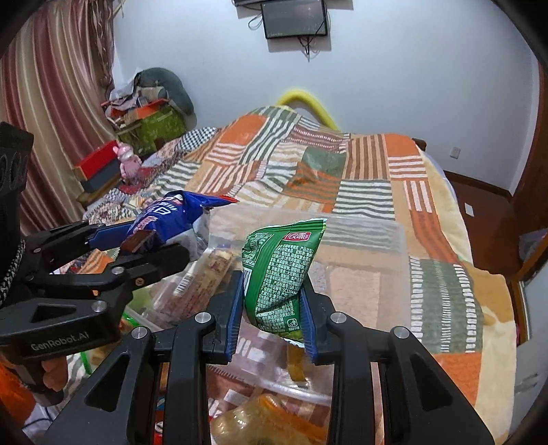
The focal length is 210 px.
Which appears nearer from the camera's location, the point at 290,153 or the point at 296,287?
the point at 296,287

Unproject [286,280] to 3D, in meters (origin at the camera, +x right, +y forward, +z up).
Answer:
(0.009, 0.098, -0.025)

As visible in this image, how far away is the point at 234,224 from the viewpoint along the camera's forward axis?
33.6 centimetres

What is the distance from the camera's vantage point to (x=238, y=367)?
0.163 meters

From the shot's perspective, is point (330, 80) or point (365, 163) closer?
point (365, 163)

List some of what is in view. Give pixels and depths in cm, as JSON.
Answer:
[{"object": "bin", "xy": [360, 233], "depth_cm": 26.9}, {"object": "green snack bag", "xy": [281, 270], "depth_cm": 10.0}, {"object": "blue bag", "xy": [171, 219], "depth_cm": 12.6}]

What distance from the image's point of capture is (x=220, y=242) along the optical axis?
297 mm

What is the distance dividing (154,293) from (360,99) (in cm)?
149.4

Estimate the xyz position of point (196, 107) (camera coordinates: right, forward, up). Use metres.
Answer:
(-0.584, 1.473, 0.989)

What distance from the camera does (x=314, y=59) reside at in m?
1.017

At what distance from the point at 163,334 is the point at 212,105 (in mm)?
1743

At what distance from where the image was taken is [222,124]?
1.546 m

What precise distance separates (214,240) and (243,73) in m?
1.426

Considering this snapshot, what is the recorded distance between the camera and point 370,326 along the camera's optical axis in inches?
6.66

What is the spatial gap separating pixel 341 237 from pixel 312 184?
23.3cm

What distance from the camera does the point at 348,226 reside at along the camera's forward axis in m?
0.284

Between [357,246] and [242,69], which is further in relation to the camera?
[242,69]

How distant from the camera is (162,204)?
5.24 inches
